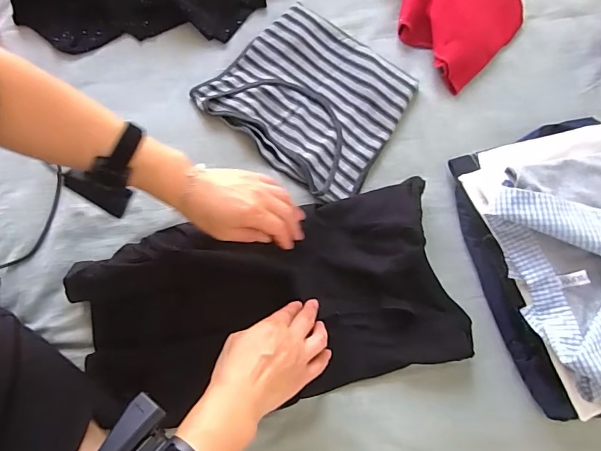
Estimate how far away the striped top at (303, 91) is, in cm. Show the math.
Edges: (202, 82), (358, 192)
Physical size ≈ 26.6 cm
Size in the image = sqrt((358 - 202)^2 + (192 - 82)^2) = 191 px
Focal length ≈ 410 px
Distance from the camera = focal length * physical size / size in the image = 410 * 26.6 / 191 = 57.1 cm
